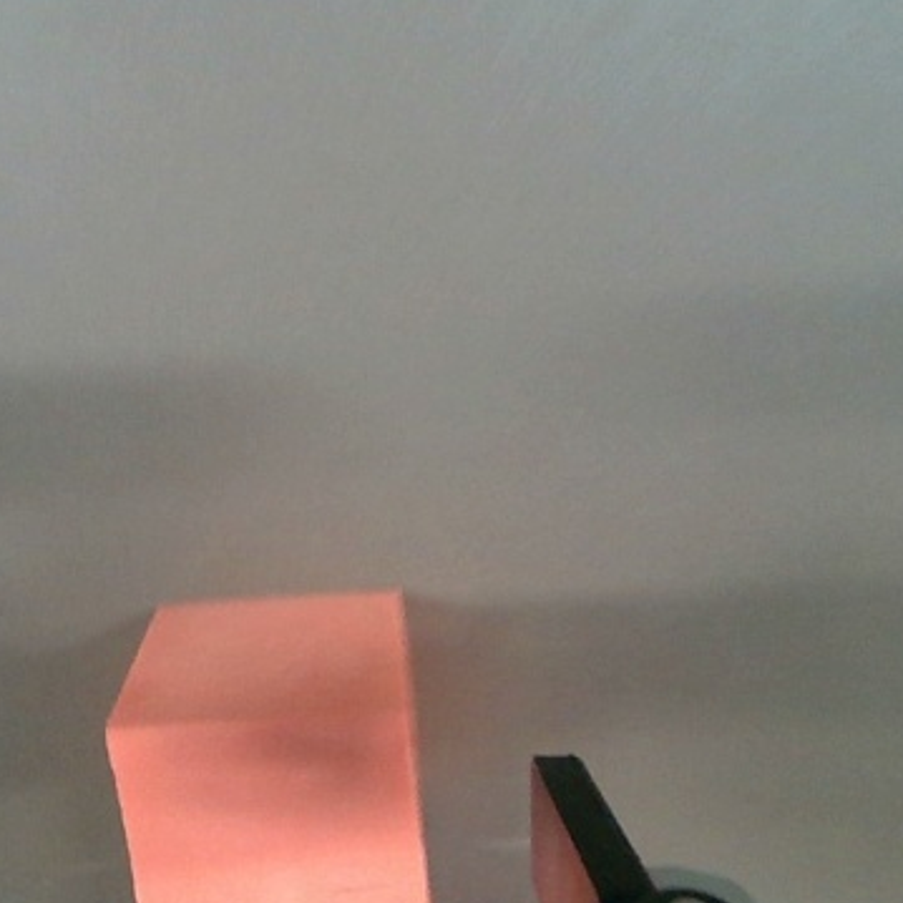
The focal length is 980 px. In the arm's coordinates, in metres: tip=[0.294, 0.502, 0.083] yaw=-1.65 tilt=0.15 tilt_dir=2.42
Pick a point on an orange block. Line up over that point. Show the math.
Orange block: at (270, 778)
Going straight down, the gripper lands at: (297, 574)
Offset right in the picture ≈ 0.000 m
Offset up in the picture ≈ -0.018 m
Picture right, in the arm's axes = (cos(yaw), sin(yaw)) = (cos(-1.65), sin(-1.65)) = (-0.079, -0.997)
Picture up, in the arm's axes = (-sin(yaw), cos(yaw)) = (0.997, -0.079)
Move = offset right × picture right + offset up × picture up = 0.000 × (-0.079, -0.997) + (-0.018) × (0.997, -0.079) = (-0.018, 0.001) m
New position = tip + move = (0.294, 0.502) + (-0.018, 0.001) = (0.276, 0.503) m
Length of the move = √((-0.018)² + 0.001²) = 0.018 m
Lined up to begin with (within 0.02 m)? 0.018 < 0.02, so yes
